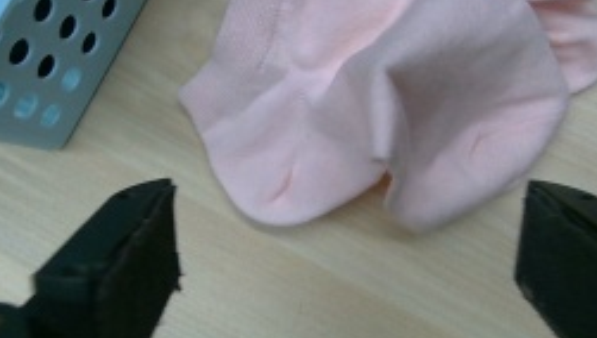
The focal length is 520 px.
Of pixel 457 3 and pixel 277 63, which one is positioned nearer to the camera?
pixel 457 3

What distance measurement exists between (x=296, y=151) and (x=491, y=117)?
7.4 cm

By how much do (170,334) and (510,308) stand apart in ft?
0.41

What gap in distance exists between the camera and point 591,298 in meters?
0.07

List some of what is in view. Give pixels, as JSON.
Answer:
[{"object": "pink cloth", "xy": [410, 74]}]

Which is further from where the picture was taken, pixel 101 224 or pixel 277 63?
pixel 277 63

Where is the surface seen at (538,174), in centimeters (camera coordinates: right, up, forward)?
(8.9, -0.2, 19.0)

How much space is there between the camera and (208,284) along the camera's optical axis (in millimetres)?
197

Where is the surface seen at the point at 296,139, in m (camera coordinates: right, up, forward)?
(-0.001, 0.011, 0.200)

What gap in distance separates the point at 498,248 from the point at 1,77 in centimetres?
17.4

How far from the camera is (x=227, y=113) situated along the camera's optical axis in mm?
204

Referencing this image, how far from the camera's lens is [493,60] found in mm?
177

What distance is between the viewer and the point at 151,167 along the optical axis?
0.20 metres

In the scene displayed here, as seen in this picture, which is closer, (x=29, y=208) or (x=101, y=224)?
(x=101, y=224)

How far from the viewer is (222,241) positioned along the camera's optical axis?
0.20 metres

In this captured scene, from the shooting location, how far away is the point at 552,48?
0.19 m

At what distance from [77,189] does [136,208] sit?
0.449 feet

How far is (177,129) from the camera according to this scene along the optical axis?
205mm
